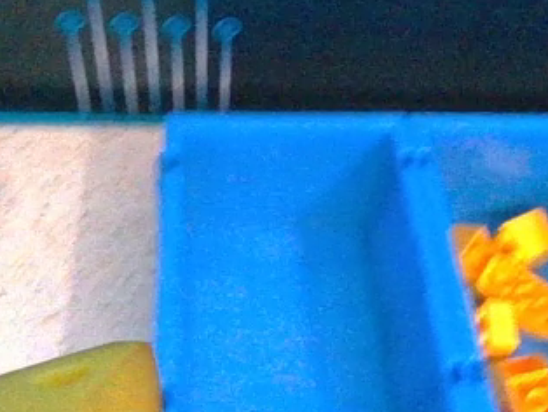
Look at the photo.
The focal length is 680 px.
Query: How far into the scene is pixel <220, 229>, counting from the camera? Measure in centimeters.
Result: About 50.5 centimeters from the camera.
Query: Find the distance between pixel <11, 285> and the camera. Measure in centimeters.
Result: The depth is 47.7 centimeters.
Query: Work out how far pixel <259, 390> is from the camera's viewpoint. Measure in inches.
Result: 17.5 inches.
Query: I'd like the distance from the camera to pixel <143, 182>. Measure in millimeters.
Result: 528 millimeters.
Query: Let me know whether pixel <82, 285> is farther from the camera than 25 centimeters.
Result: yep
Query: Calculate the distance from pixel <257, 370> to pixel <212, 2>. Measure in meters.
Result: Close to 0.255 meters.
